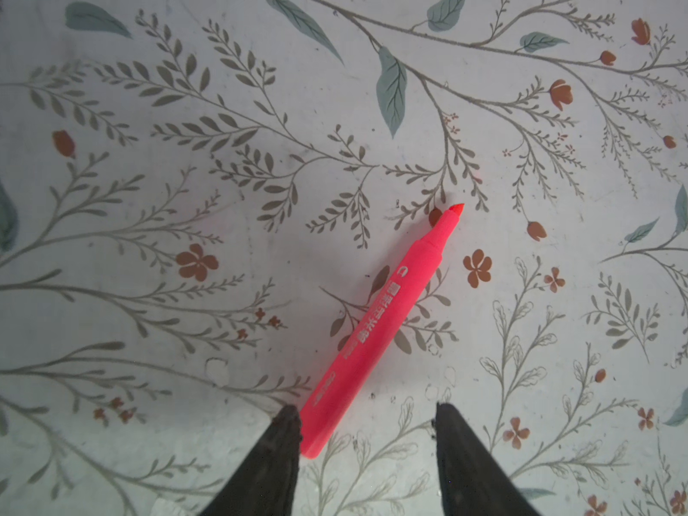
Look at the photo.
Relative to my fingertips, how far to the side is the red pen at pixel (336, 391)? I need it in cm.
left by 1.3 centimeters
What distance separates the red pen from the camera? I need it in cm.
11.6 centimeters
